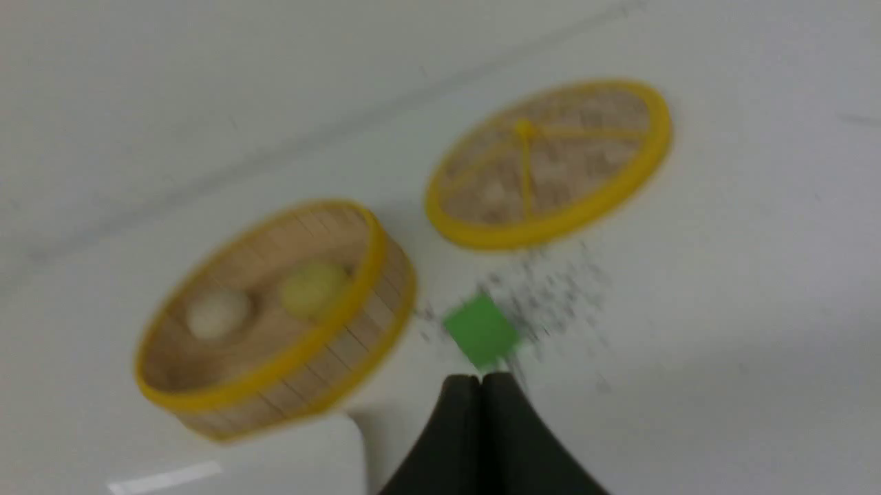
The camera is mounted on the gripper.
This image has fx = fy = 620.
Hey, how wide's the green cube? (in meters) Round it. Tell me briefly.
Around 0.03 metres across.
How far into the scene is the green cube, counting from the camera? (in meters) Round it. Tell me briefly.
Estimated at 0.39 metres.
